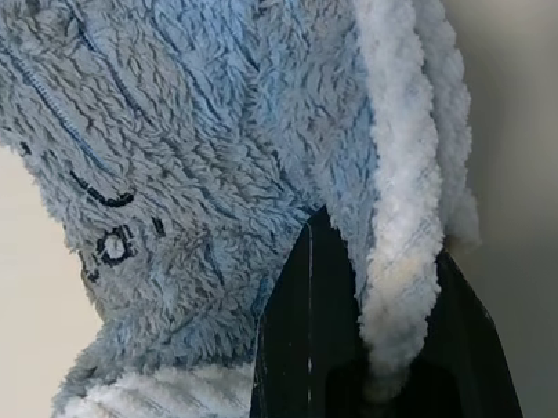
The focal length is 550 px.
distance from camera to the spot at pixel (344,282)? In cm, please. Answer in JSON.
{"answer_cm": 9}
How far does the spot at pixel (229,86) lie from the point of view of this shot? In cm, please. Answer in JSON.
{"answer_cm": 12}
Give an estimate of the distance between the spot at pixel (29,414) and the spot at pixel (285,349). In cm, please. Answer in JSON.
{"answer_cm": 11}
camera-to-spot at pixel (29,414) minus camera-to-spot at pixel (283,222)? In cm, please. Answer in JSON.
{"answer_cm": 4}
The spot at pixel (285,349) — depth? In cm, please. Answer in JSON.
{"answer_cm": 8}
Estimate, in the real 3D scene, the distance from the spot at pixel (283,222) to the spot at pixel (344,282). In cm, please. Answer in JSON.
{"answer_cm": 3}
